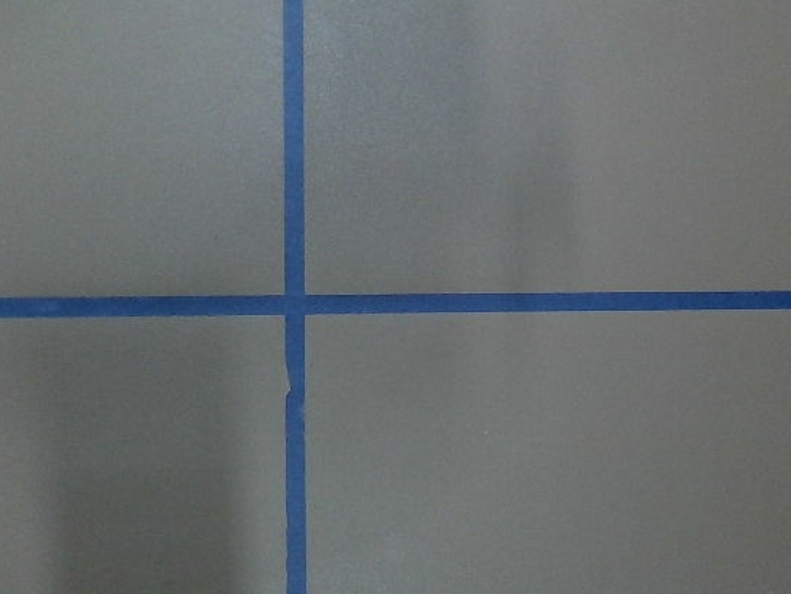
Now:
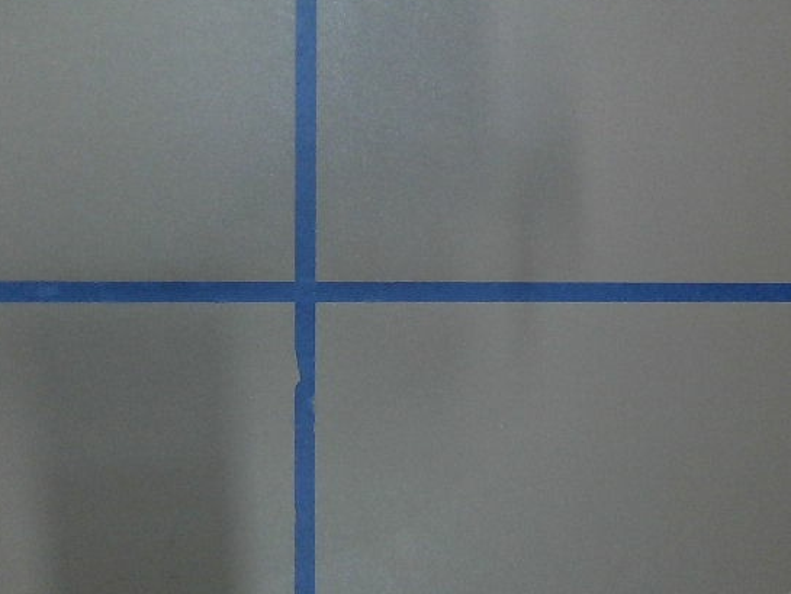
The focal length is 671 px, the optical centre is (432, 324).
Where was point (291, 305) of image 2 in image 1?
[280, 318]
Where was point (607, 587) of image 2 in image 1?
[592, 590]
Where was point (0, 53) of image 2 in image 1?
[1, 79]
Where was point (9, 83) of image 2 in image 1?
[10, 108]
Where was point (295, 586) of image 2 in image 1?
[287, 590]
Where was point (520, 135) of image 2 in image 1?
[501, 152]
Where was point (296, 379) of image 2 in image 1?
[287, 390]
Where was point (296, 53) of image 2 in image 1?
[285, 75]
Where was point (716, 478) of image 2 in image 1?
[697, 482]
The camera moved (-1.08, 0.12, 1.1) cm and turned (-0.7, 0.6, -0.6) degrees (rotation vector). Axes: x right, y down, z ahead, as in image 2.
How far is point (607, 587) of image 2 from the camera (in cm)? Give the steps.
In image 1: (592, 590)
Lens distortion: small
Without the rotation = (592, 590) rotated by (0.7, -0.6, 0.6) degrees = (581, 582)
Parallax in x = 581 - 607 = -26 px
Pixels from centre = 581 - 432 = 149 px
Depth = (focal length * move right - pixels from centre * move ahead) / parallax = (671 * (-1.08) - 149 * 1.1) / (-26) = (-724.68 - 163.9) / (-26) = -888.58 / (-26) = 34.2 cm
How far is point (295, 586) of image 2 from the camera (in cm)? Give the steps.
In image 1: (287, 590)
Lens distortion: small
Without the rotation = (287, 590) rotated by (0.7, -0.6, 0.6) degrees = (278, 580)
Parallax in x = 278 - 295 = -17 px
Pixels from centre = 278 - 432 = -154 px
Depth = (focal length * move right - pixels from centre * move ahead) / parallax = (671 * (-1.08) - (-154) * 1.1) / (-17) = (-724.68 - (-169.4)) / (-17) = -555.28 / (-17) = 32.7 cm
